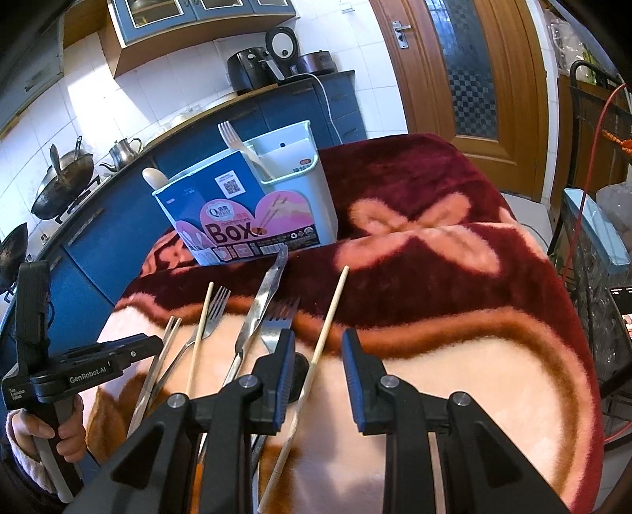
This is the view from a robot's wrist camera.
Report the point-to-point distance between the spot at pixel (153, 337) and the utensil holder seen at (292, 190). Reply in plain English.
Straight-line distance, the spot at pixel (153, 337) to the utensil holder seen at (292, 190): 0.192 metres.
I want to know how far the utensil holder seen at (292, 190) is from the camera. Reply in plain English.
Looking through the camera, the utensil holder seen at (292, 190) is about 0.200 metres away.
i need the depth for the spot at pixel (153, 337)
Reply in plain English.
From the lens, the spot at pixel (153, 337) is about 0.192 metres away.
